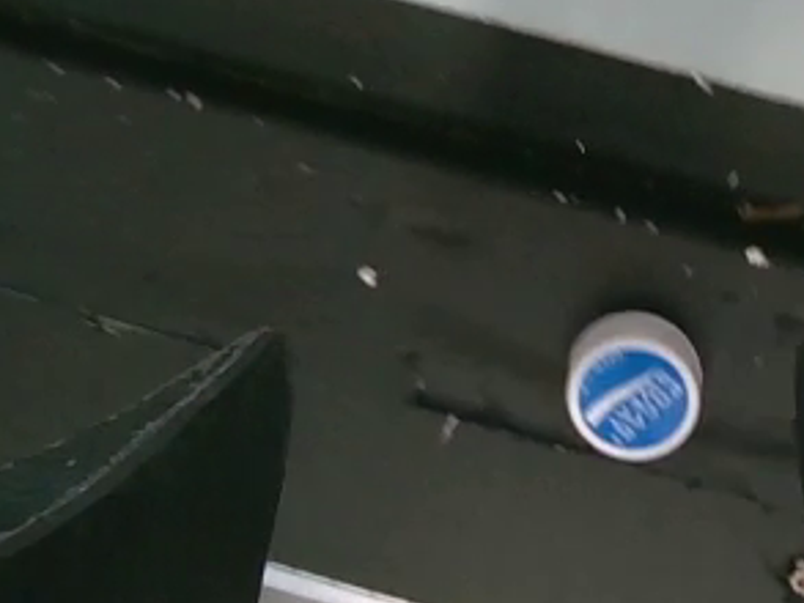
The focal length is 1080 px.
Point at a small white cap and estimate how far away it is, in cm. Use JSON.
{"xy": [632, 360], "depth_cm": 23.5}
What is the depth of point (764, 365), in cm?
24.6
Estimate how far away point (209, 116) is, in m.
0.25
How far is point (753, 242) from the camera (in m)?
0.24
